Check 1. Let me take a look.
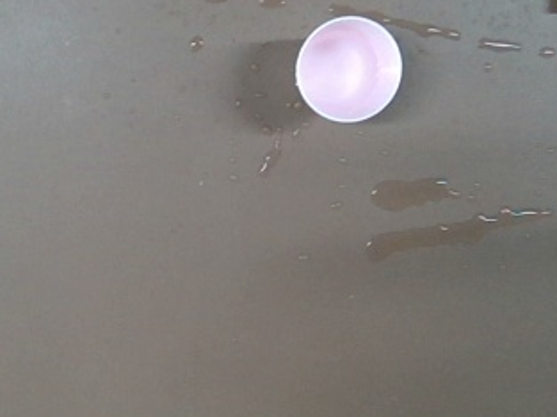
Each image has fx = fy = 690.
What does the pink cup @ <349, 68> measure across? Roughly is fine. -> About 9 centimeters
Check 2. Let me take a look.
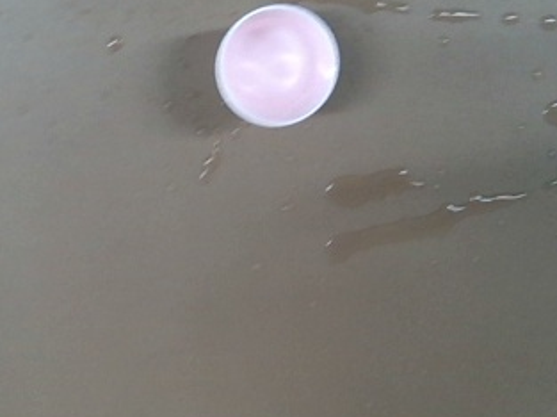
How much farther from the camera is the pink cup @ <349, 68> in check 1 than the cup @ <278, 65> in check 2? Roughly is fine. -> 8 centimeters
